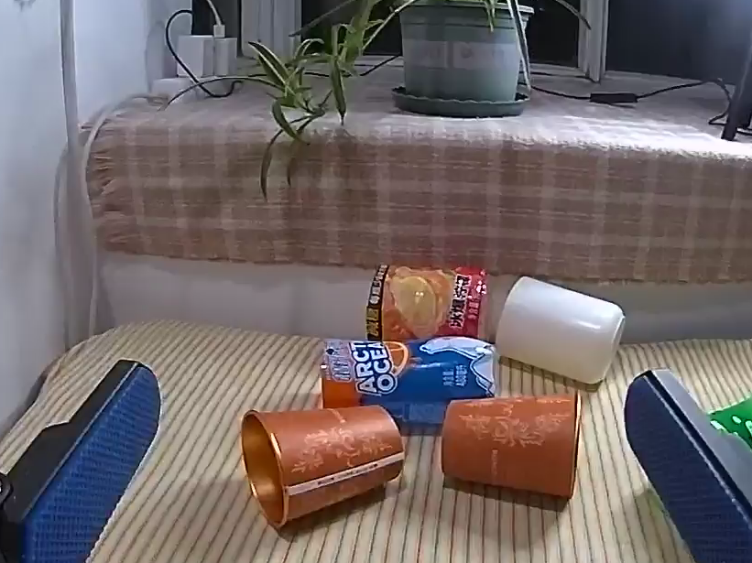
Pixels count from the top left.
**Say which is nearer to the lens: the white cylinder seen at <559, 331> or the orange-red cup seen at <310, 463>.**
orange-red cup

**how wide the white cylinder seen at <559, 331> is? (Unit: centimetres)**
6.8

**In three-dimensional space, how far apart are the white cylinder seen at <559, 331> and the orange-red cup seen at <310, 463>? (Unit: centimetres)**
23.5

